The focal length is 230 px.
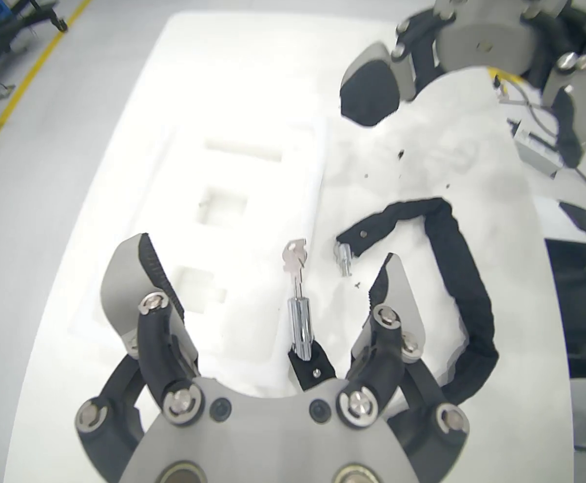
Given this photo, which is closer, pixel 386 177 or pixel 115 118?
pixel 386 177

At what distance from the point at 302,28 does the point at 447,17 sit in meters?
0.389

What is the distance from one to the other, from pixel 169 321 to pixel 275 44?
49.1 centimetres

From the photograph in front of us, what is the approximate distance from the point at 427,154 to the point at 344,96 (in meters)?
0.228

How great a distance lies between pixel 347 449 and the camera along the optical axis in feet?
0.164

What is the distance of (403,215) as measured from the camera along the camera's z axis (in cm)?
28.1

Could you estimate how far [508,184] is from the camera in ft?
1.077

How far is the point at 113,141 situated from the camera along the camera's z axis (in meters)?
0.305

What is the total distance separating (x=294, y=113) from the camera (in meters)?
0.344

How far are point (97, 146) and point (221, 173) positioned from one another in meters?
1.237

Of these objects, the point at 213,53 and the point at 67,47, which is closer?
the point at 213,53

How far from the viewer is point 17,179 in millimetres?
969

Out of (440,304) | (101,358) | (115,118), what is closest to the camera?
(101,358)

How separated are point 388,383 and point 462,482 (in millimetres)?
267

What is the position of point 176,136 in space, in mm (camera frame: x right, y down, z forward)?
(-146, -132, 279)

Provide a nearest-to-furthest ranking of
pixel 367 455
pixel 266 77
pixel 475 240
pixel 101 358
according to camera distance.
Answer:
1. pixel 367 455
2. pixel 101 358
3. pixel 475 240
4. pixel 266 77

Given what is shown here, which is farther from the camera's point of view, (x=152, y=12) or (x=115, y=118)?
(x=152, y=12)

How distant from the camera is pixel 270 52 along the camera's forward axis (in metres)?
0.389

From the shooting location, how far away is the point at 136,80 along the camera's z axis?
1.217m

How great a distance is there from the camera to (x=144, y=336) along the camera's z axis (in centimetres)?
7.0

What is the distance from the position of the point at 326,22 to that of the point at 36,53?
7.731 ft

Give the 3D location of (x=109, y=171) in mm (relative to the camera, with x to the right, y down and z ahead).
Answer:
(-243, -93, 284)

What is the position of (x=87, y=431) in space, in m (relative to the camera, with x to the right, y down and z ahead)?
(-0.058, 0.054, 0.055)
